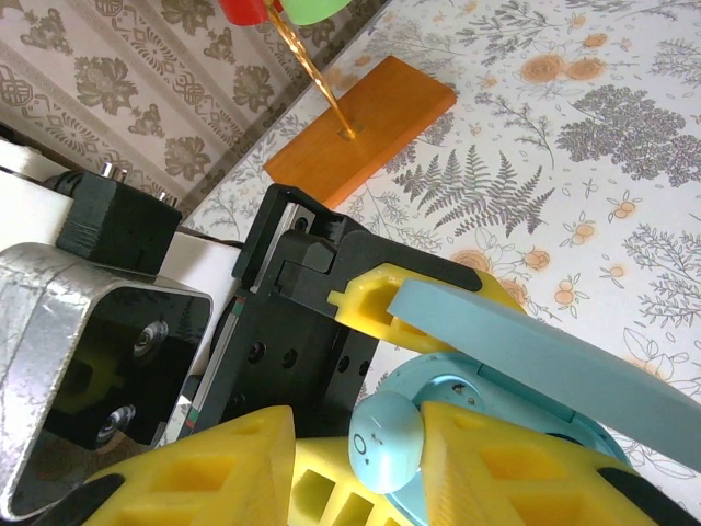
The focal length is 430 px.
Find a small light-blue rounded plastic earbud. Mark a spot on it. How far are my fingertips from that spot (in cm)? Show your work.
Where the fingertips would meet: at (359, 425), depth: about 9.3 cm
Small light-blue rounded plastic earbud: at (386, 435), depth: about 8.1 cm
Ahead = object depth - fingertip depth = 8.1 - 9.3 = -1.2 cm
Right of the fingertips: about 0.5 cm
Down from the fingertips: about -0.3 cm
Straight-line distance = sqrt(ahead^2 + right^2 + down^2) = sqrt((-1.2)^2 + 0.5^2 + (-0.3)^2) = 1.3 cm
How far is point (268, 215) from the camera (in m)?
0.126
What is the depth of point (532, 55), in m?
0.456
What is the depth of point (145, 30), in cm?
50.8
